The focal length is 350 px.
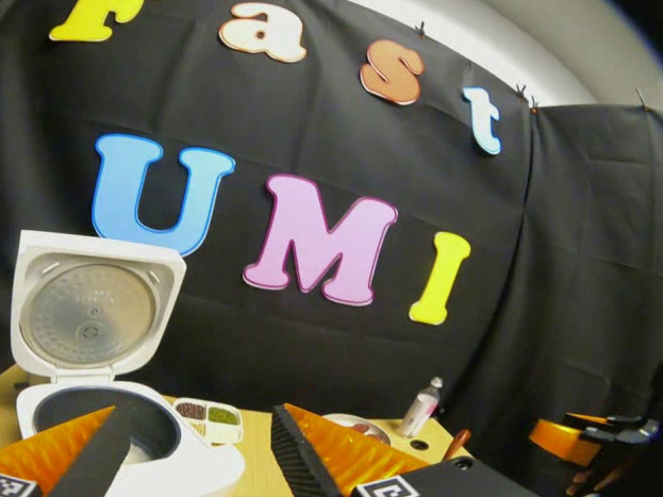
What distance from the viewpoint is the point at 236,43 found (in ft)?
2.39

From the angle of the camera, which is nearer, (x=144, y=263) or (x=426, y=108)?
(x=144, y=263)

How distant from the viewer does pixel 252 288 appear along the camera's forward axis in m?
0.80

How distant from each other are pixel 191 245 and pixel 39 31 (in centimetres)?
83.5

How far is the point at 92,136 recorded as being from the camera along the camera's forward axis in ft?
2.01

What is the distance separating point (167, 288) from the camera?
1.483 ft

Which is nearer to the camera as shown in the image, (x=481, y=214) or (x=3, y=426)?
(x=3, y=426)

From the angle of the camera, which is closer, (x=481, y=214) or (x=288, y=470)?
(x=288, y=470)

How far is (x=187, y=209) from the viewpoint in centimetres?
72.5

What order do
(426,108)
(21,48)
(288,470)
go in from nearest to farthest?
(288,470) → (21,48) → (426,108)

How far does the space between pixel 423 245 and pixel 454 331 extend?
37.1 cm

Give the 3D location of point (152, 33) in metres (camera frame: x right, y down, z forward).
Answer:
(-0.393, -0.660, 0.640)

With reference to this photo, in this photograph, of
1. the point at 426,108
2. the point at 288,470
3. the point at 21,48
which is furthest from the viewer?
the point at 426,108

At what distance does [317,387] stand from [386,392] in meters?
0.26

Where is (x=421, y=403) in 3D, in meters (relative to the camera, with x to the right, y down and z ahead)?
(0.273, 0.434, 0.786)

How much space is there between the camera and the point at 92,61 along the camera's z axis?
0.58 meters

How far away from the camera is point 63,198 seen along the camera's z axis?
1.969 ft

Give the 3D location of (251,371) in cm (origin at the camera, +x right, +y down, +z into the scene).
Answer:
(-18.7, 36.4, 81.5)

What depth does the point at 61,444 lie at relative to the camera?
77 mm

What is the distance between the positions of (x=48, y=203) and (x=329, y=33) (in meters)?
0.95

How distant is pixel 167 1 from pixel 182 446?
1.16 metres

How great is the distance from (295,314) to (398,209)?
425 millimetres

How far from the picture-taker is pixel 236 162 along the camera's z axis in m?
0.76
